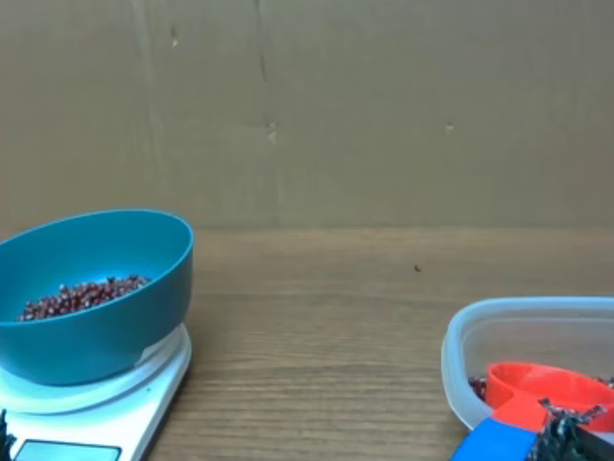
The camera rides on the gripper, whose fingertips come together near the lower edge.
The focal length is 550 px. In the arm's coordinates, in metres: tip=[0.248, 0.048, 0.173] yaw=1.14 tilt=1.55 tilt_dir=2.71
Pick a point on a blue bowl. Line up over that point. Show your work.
Blue bowl: pixel (71, 349)
Where the gripper would land: below the picture
Offset right in the picture ~ -0.134 m
Offset up in the picture ~ 0.193 m
Picture right, in the arm's axes = (cos(yaw), sin(yaw)) = (cos(1.14), sin(1.14)) = (0.418, 0.909)
Picture up, in the arm's axes = (-sin(yaw), cos(yaw)) = (-0.909, 0.418)
Move = offset right * picture right + offset up * picture up = -0.134 * (0.418, 0.909) + 0.193 * (-0.909, 0.418) = (-0.231, -0.041) m
Target = tip + move = (0.248, 0.048) + (-0.231, -0.041) = (0.017, 0.007) m
Length of the move = sqrt((-0.231)**2 + (-0.041)**2) = 0.235 m
Lined up already (within 0.02 m)? 0.235 >= 0.02, so no
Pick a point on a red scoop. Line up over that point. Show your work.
Red scoop: pixel (544, 378)
Where the gripper would land: below the picture
Offset right in the picture ~ 0.134 m
Offset up in the picture ~ 0.167 m
Picture right, in the arm's axes = (cos(yaw), sin(yaw)) = (cos(1.14), sin(1.14)) = (0.418, 0.909)
Picture up, in the arm's axes = (-sin(yaw), cos(yaw)) = (-0.909, 0.418)
Move = offset right * picture right + offset up * picture up = 0.134 * (0.418, 0.909) + 0.167 * (-0.909, 0.418) = (-0.096, 0.192) m
Target = tip + move = (0.248, 0.048) + (-0.096, 0.192) = (0.152, 0.240) m
Length of the move = sqrt((-0.096)**2 + 0.192**2) = 0.215 m
Lined up already (within 0.02 m)? 0.215 >= 0.02, so no
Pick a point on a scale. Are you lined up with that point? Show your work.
Scale: pixel (83, 428)
Where the gripper would land: below the picture
Offset right in the picture ~ -0.138 m
Offset up in the picture ~ 0.184 m
Picture right, in the arm's axes = (cos(yaw), sin(yaw)) = (cos(1.14), sin(1.14)) = (0.418, 0.909)
Picture up, in the arm's axes = (-sin(yaw), cos(yaw)) = (-0.909, 0.418)
Move = offset right * picture right + offset up * picture up = -0.138 * (0.418, 0.909) + 0.184 * (-0.909, 0.418) = (-0.225, -0.049) m
Target = tip + move = (0.248, 0.048) + (-0.225, -0.049) = (0.023, -0.001) m
Length of the move = sqrt((-0.225)**2 + (-0.049)**2) = 0.230 m
Lined up (within 0.02 m)? 0.230 >= 0.02, so no
